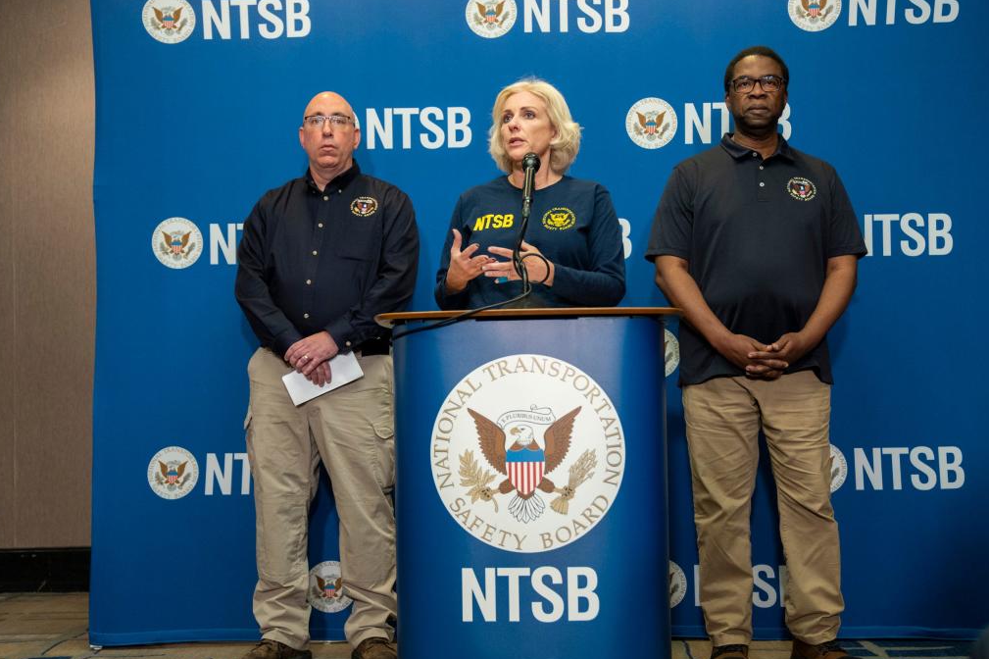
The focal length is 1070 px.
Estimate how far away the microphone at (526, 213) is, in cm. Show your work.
Opposite edges: (530, 152), (520, 298)
Real span across the view ≈ 31.5 cm
Apparent span = √((530 − 520)² + (298 − 152)²) = 146 px
Distance from the camera = focal length × real span / apparent span = 1070 × 31.5 / 146 = 230.9 cm
